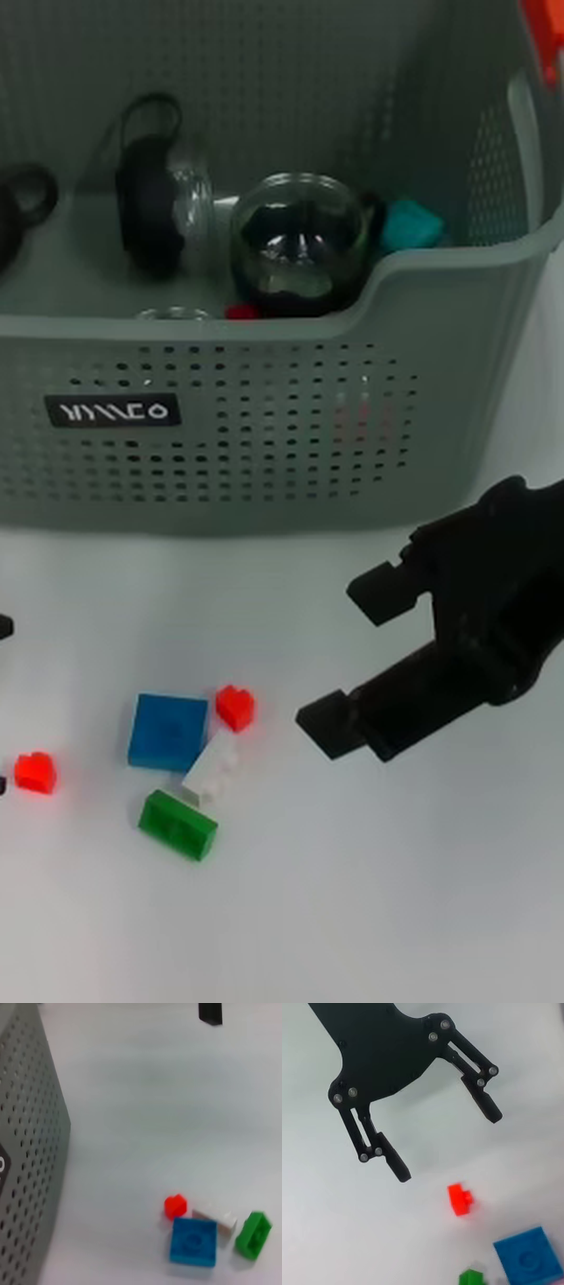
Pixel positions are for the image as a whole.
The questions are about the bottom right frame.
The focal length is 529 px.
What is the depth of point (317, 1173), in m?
0.43
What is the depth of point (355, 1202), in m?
0.40
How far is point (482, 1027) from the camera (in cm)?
46.1
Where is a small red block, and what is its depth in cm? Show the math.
Position in the image: (460, 1198)
Endpoints: (456, 1183), (466, 1214)
Span in pixels = √((466 − 456)² + (1214 − 1183)²) = 33 px
Real span ≈ 2.1 cm
Distance from the camera = focal length × real span / span in pixels = 529 × 2.1 / 33 = 33.7 cm
